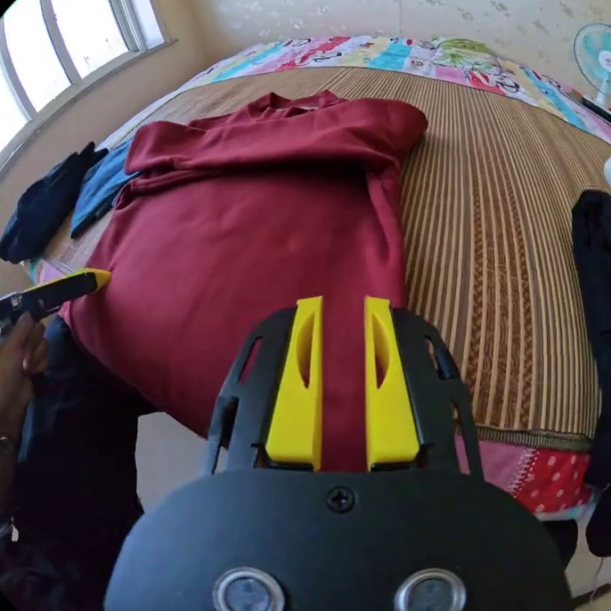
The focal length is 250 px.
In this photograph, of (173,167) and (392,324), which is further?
(173,167)

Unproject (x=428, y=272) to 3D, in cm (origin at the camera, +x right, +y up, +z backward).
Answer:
(11.7, 3.1, -21.7)

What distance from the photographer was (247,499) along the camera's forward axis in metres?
0.04

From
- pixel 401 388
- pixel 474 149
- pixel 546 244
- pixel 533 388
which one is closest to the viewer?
pixel 401 388

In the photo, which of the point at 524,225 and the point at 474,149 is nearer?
the point at 524,225

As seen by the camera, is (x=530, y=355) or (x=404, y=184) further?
(x=404, y=184)

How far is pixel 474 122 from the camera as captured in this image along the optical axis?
0.35m

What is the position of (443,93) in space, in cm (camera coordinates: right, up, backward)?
(33.5, 55.7, -43.9)

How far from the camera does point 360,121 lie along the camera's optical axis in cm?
29.0

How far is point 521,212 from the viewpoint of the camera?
0.23 m

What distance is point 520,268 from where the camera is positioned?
0.20 meters

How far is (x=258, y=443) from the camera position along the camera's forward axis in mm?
64

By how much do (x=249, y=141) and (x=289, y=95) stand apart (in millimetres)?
330

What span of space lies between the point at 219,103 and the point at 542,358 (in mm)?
912

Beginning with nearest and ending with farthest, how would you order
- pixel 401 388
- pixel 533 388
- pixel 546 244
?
pixel 401 388 → pixel 533 388 → pixel 546 244

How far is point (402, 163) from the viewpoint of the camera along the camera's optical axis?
300 mm

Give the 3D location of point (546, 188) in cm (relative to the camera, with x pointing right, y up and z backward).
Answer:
(37.5, 19.1, -24.8)

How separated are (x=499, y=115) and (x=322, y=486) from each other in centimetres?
74.2

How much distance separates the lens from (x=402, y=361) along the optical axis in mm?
82

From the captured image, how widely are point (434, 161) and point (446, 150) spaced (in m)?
0.05

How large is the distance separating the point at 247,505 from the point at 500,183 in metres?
0.42

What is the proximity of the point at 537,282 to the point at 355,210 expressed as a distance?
21.4cm

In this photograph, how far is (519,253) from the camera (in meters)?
0.21
